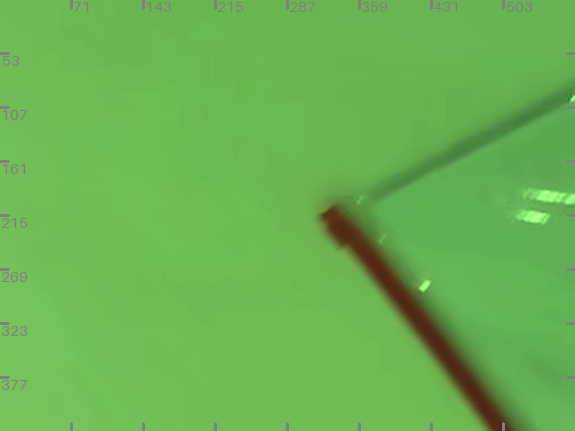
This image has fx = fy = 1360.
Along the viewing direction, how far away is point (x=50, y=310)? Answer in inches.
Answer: The depth of point (x=50, y=310) is 23.9 in.
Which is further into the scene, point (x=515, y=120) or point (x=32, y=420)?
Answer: Seen from the camera, of point (x=515, y=120) and point (x=32, y=420) the further one is point (x=32, y=420).
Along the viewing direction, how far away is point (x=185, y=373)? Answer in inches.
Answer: The depth of point (x=185, y=373) is 24.1 in.
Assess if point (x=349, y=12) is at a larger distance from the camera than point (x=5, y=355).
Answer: Nope.
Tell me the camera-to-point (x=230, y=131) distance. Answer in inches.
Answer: The z-distance from the camera to point (x=230, y=131) is 21.3 in.
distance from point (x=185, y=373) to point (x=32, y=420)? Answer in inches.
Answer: A string stretched from point (x=185, y=373) to point (x=32, y=420) would measure 3.1 in.
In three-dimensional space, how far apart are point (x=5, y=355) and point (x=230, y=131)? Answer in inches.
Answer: The distance of point (x=5, y=355) from point (x=230, y=131) is about 6.3 in.
